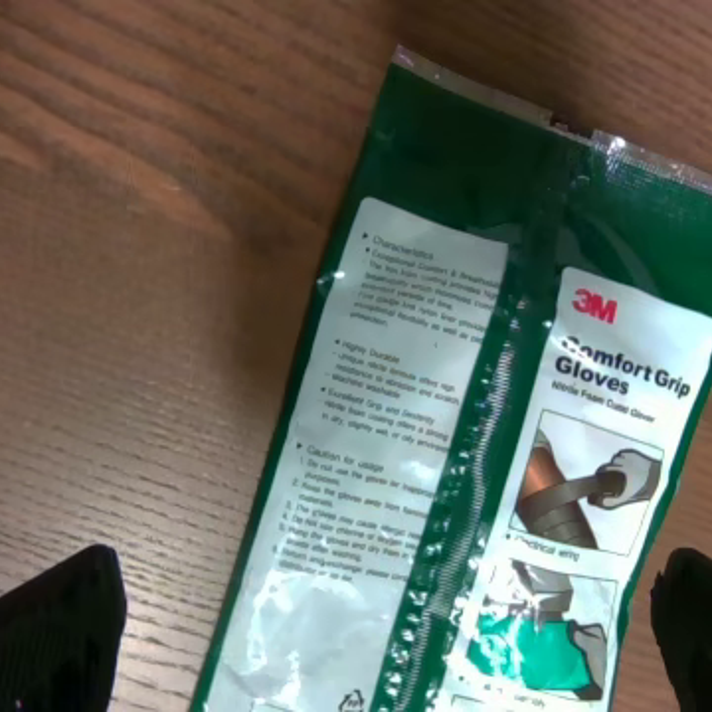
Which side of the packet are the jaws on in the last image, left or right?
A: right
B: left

B: left

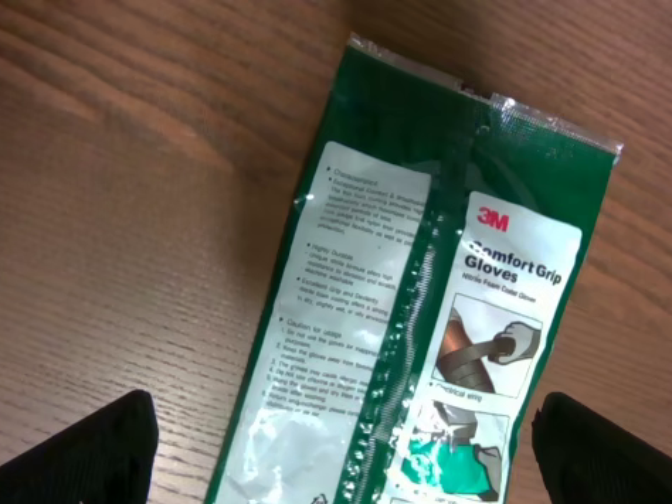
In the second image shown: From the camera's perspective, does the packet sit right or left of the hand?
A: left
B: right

B: right

